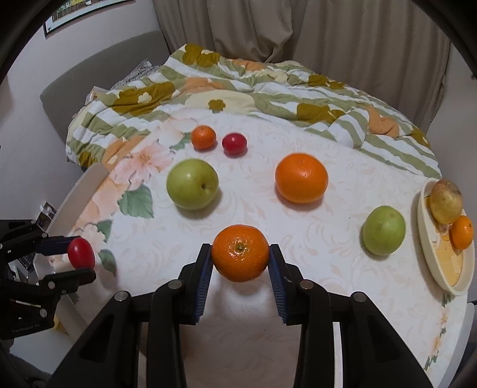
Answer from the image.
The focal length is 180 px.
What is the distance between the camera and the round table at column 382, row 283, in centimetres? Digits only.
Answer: 13.9
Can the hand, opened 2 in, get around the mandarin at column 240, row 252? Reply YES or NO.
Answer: YES
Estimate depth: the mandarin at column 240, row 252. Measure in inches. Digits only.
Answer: 3.9
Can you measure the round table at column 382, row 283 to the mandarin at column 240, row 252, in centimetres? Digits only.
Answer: 17.2
